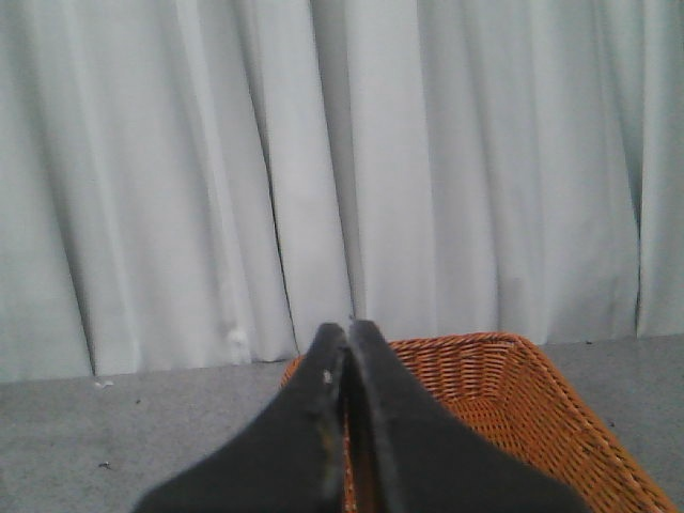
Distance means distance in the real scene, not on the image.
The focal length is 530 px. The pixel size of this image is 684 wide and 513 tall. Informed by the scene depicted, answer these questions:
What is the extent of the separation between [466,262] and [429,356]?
0.543ft

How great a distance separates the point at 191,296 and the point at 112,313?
11.6 centimetres

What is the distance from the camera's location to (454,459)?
63mm

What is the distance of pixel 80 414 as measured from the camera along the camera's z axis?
2.008 ft

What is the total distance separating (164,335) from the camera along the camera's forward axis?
0.698 metres

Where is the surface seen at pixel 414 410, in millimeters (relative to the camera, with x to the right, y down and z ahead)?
(10, 25, 77)

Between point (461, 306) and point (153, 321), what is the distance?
399mm

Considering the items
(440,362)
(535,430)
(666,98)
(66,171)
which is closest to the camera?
(535,430)

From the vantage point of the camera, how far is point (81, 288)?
70.8cm

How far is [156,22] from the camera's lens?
0.612 metres

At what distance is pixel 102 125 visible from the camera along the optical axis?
0.636 meters

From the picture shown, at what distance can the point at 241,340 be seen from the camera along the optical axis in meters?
0.693

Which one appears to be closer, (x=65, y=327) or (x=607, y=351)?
(x=607, y=351)

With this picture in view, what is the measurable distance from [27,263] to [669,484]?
720 mm

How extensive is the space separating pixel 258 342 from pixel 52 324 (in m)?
0.270

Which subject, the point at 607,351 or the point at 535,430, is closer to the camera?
the point at 535,430

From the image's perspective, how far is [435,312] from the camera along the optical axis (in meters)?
0.669

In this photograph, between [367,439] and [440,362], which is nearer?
[367,439]

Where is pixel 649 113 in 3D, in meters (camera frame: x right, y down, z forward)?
(0.347, -0.137, 0.602)

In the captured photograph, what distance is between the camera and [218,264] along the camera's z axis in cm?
67.2

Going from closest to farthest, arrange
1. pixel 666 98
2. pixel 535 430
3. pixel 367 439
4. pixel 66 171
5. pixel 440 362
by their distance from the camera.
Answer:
pixel 367 439
pixel 535 430
pixel 440 362
pixel 666 98
pixel 66 171

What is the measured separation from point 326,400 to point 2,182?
71.3 cm

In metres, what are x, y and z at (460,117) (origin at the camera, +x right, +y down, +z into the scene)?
(0.139, -0.140, 0.626)
